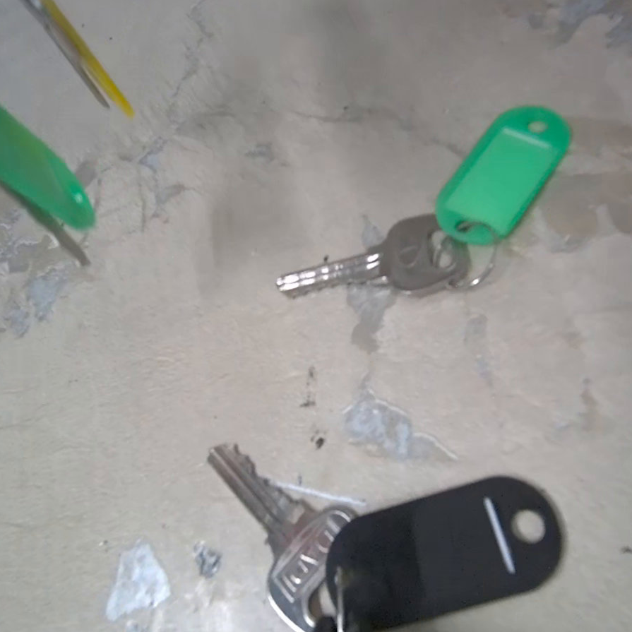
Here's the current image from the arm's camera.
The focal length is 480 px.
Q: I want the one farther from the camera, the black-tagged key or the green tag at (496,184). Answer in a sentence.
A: That would be the green tag.
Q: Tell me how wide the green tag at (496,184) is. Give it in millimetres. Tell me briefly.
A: Best guess: 22 mm.
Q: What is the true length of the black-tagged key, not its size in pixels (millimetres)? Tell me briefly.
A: Roughly 50 mm at its longest.
